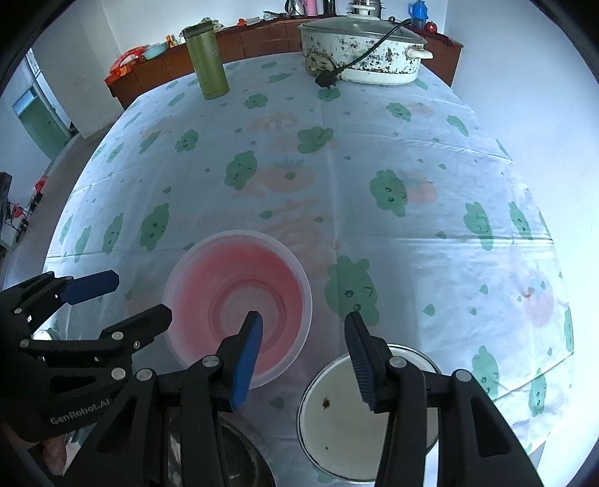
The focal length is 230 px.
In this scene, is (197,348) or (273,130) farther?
(273,130)

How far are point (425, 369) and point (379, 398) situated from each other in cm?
9.2

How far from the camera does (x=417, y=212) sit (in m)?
0.230

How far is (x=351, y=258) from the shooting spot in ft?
0.703

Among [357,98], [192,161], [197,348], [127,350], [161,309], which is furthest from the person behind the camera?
[357,98]

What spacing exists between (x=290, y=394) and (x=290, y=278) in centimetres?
9.9

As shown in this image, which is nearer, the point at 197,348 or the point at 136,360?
the point at 197,348

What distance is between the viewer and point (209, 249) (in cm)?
17.8

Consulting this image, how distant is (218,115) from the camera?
1.122ft

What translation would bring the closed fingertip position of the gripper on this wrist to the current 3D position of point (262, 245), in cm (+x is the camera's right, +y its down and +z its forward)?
(-3.1, -4.7, 4.5)

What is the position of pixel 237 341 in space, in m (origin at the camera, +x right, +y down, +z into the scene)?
(-0.027, 0.035, 0.091)

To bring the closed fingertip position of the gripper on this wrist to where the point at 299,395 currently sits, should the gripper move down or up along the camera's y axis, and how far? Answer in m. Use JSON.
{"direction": "down", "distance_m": 0.078}

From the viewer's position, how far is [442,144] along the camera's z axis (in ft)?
0.914

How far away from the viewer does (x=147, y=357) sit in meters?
0.187

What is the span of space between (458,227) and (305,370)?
0.224m

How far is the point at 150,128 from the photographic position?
36.8cm

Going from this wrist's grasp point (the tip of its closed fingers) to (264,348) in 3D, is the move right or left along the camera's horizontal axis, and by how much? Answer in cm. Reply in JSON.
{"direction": "left", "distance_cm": 3.3}

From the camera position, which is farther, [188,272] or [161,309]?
[188,272]

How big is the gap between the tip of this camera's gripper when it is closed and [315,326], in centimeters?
6.8

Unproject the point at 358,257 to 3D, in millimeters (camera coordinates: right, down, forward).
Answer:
(53, 0, 214)

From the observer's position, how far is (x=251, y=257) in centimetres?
18.9

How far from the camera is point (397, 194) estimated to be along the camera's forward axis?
0.241m

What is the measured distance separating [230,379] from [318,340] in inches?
4.98

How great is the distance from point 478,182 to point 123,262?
50.0 cm

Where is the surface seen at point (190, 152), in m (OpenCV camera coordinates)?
(-0.174, -0.166, 0.303)

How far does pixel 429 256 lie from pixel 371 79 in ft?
1.227

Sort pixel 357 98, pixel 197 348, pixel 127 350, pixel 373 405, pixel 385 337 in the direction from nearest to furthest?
pixel 373 405 < pixel 127 350 < pixel 197 348 < pixel 385 337 < pixel 357 98
